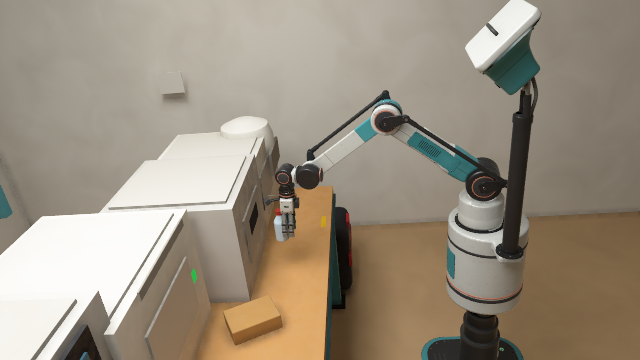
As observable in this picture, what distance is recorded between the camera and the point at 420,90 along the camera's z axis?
323.8cm

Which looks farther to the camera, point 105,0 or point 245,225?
point 105,0

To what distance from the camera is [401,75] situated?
10.494 feet

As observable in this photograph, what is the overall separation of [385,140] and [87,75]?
2.102 metres

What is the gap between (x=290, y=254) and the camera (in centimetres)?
214.0

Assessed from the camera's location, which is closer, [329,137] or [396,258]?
[329,137]

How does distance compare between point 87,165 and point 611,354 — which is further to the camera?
point 87,165

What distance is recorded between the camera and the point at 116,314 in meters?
1.187

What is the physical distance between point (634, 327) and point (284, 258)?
77.24 inches

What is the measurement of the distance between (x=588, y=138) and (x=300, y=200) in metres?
2.140

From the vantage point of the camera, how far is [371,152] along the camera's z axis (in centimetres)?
346.0

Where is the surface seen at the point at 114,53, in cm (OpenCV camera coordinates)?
(-137.2, -84.5, 322.2)

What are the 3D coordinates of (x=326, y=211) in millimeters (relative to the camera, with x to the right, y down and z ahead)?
(33, 160, 2446)

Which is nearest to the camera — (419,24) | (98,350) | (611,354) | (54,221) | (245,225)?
(98,350)

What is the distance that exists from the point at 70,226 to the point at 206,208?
1.435 feet

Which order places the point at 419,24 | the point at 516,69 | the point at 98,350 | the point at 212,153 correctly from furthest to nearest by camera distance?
the point at 419,24 → the point at 212,153 → the point at 516,69 → the point at 98,350

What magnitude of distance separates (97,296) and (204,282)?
68.2 cm

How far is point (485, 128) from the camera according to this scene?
3338mm

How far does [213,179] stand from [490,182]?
3.388 ft

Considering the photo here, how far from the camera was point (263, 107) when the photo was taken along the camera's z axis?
3.345 meters

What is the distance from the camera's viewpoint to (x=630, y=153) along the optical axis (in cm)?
337.1

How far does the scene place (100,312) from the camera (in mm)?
1121

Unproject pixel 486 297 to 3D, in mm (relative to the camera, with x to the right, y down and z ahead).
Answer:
(626, 442, 1815)
